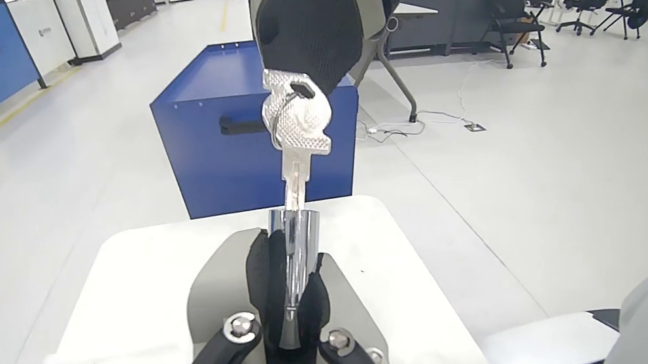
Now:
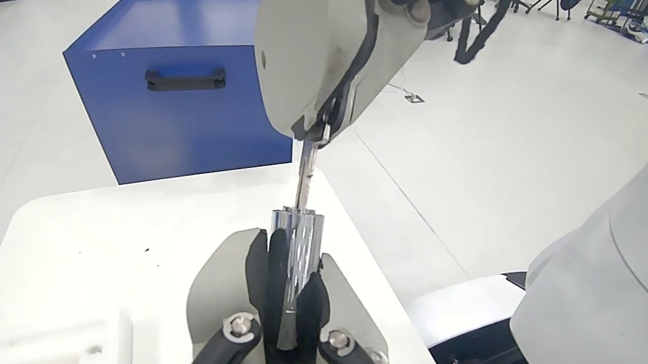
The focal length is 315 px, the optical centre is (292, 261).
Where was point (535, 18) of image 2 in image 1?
[601, 39]
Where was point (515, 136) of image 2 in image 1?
[591, 161]
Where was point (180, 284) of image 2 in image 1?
hidden
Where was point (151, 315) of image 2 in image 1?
hidden
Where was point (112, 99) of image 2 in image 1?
[190, 143]
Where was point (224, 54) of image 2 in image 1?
hidden
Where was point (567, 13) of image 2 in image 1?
[635, 31]
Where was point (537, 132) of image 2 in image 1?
[616, 156]
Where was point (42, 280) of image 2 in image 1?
[123, 305]
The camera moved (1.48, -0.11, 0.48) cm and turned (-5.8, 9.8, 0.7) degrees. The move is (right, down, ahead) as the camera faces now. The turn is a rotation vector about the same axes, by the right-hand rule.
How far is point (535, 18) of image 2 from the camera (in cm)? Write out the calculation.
Same point in image 1: (601, 39)
Lens distortion: too large to triangulate
Depth ≈ 444.2 cm
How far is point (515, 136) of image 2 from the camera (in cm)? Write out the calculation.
Same point in image 1: (591, 161)
Lens distortion: too large to triangulate
Depth ≈ 210.6 cm
